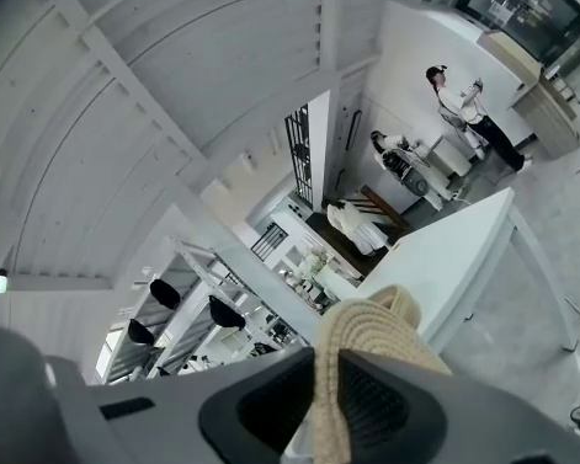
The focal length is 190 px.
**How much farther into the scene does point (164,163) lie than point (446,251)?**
1.41 m.

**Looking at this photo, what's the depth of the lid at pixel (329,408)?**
0.08 m.

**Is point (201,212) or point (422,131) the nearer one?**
Point (201,212).

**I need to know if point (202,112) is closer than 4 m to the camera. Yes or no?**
Yes.

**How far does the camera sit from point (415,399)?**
0.04 m.

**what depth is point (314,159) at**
4.40 m.

